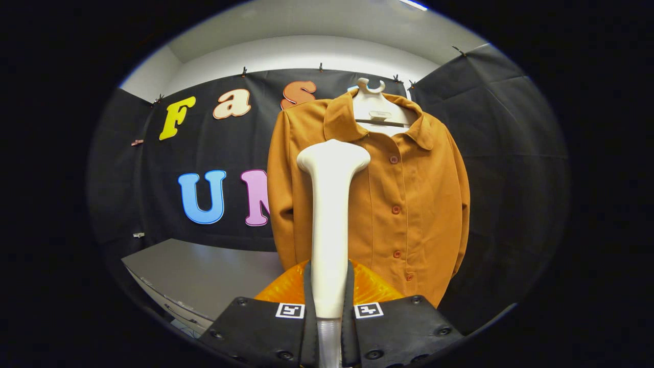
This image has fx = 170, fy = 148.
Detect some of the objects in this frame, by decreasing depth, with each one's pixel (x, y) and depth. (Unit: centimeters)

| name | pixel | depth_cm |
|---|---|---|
| pink letter | [255, 180] | 76.1 |
| yellow letter | [239, 106] | 72.4 |
| blue letter | [187, 182] | 66.6 |
| white clothes hanger | [372, 111] | 29.8 |
| orange button-up shirt | [409, 212] | 28.1 |

